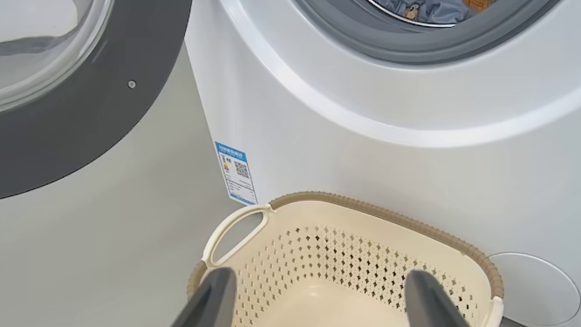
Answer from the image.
Question: Would you say the basket at [376, 215] or the point at [524, 72] is farther from the camera?
(A) the point at [524, 72]
(B) the basket at [376, 215]
Answer: B

Question: camera to the point at [361, 301] distance pls
(A) 0.719 metres
(B) 1.030 metres
(C) 0.502 metres
(D) 0.351 metres
Answer: C

Question: please estimate depth for the point at [117, 287]
(A) 0.576 metres
(B) 0.292 metres
Answer: A

Question: What depth does the camera see the point at [160, 84] at?
(A) 0.464 metres
(B) 2.229 metres
(C) 0.212 metres
(D) 1.017 metres
Answer: A

Question: So how far away from us is the point at [115, 120] in this picture?
(A) 0.454 metres
(B) 0.236 metres
Answer: A

